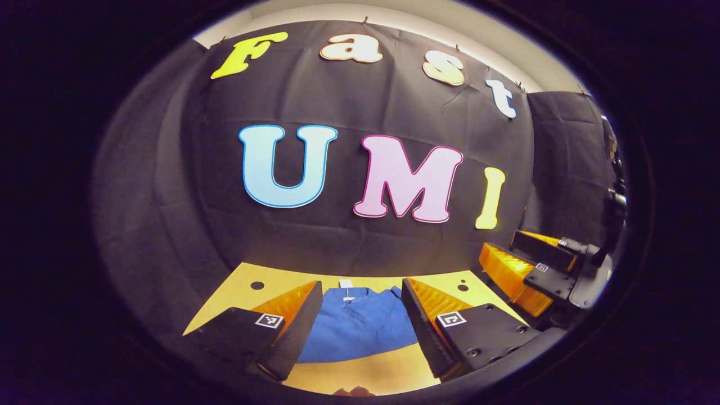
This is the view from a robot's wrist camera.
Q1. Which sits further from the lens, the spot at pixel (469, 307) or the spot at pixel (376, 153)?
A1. The spot at pixel (376, 153)

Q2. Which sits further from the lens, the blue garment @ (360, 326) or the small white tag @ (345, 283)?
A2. The small white tag

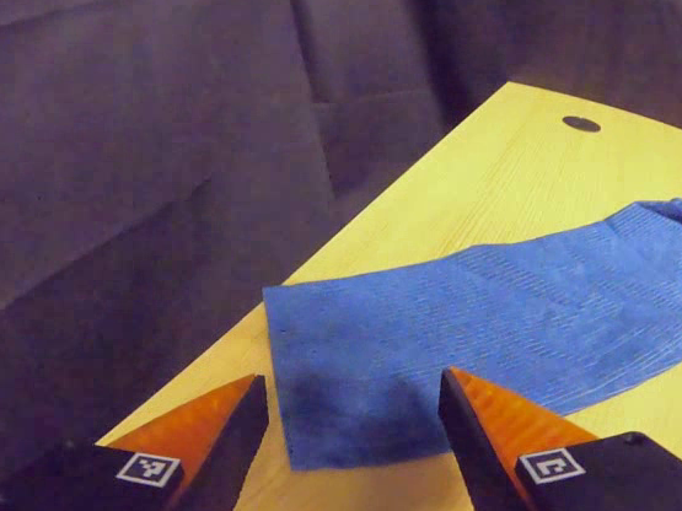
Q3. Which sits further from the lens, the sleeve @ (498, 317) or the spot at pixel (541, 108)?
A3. The spot at pixel (541, 108)

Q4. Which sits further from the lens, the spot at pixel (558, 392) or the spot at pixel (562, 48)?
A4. The spot at pixel (562, 48)

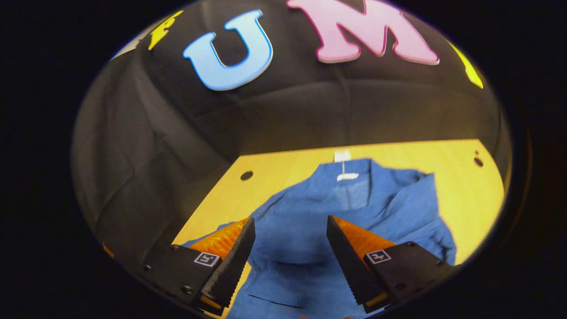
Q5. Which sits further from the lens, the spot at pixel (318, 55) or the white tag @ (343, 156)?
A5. The white tag @ (343, 156)

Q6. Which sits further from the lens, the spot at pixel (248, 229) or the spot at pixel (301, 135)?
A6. The spot at pixel (301, 135)

